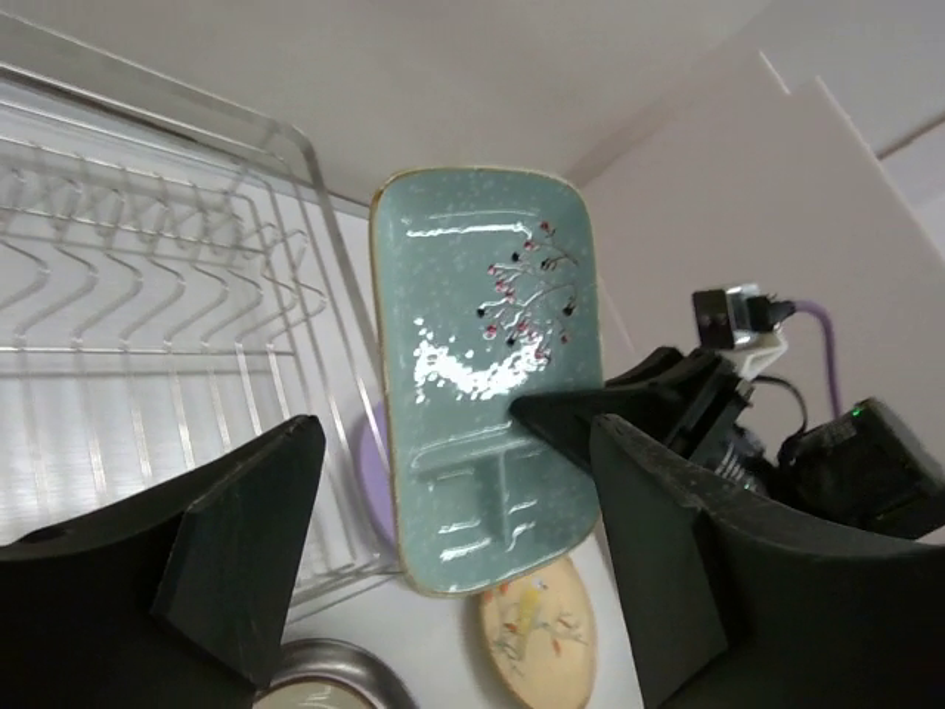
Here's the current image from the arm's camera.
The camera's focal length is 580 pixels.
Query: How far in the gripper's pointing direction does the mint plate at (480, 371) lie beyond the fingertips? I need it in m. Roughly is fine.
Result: 0.11
